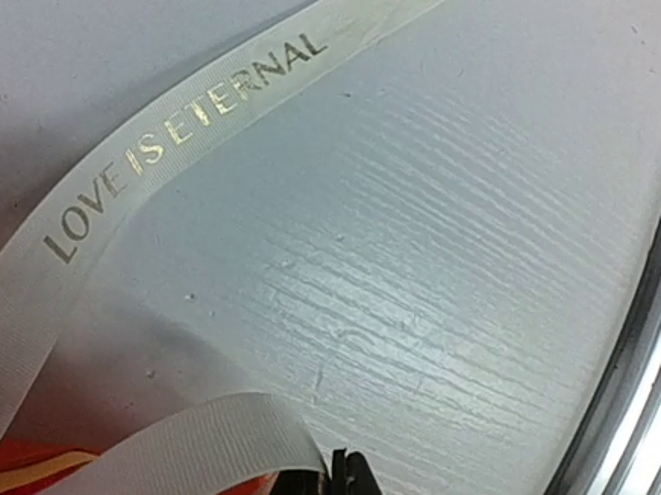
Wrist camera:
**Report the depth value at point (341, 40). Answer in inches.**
6.6 inches

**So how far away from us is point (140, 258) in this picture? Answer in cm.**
15.1 centimetres

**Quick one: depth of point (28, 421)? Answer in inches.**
5.5 inches

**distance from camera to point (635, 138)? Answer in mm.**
200 millimetres

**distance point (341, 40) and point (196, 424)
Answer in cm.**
13.1 centimetres

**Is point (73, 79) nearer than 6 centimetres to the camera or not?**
No

